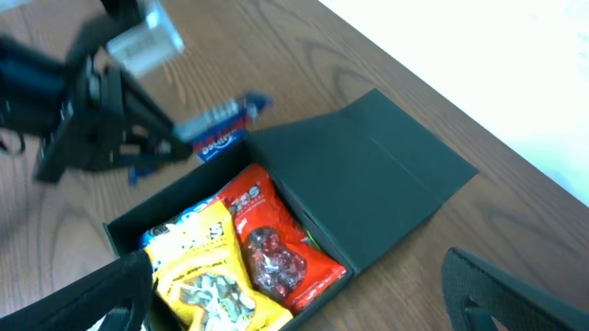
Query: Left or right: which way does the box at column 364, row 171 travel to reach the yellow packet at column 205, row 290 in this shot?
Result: left
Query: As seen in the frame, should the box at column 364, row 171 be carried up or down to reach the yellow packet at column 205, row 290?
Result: down
